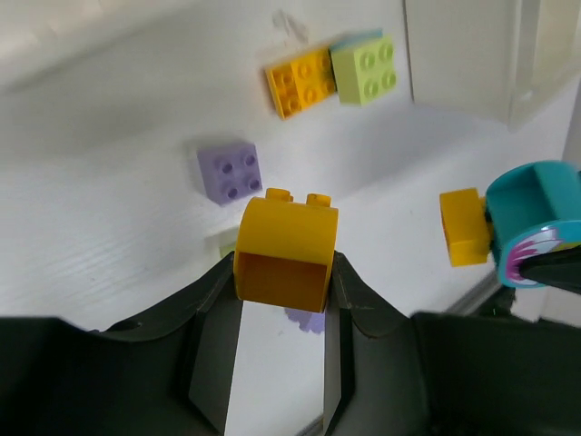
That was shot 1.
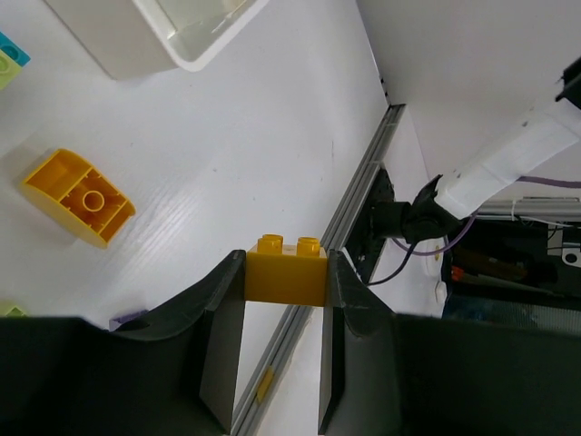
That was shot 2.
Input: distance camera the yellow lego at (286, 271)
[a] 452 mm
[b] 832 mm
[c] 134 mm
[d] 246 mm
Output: c
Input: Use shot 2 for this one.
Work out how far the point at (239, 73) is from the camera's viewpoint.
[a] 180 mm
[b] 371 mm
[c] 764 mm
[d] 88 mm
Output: b
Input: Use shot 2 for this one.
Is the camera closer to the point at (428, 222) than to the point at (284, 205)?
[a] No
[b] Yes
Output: a
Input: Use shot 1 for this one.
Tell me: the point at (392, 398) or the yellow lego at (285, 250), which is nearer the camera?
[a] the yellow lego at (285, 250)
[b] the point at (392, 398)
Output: b
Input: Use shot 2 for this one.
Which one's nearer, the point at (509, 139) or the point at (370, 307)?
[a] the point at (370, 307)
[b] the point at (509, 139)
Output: a
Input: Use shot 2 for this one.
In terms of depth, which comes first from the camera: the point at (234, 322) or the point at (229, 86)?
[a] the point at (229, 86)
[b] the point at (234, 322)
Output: b
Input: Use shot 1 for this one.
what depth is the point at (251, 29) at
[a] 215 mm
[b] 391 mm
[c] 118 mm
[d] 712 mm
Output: a
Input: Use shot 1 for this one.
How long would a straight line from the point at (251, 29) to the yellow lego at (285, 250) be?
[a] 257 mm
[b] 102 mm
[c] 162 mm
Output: c
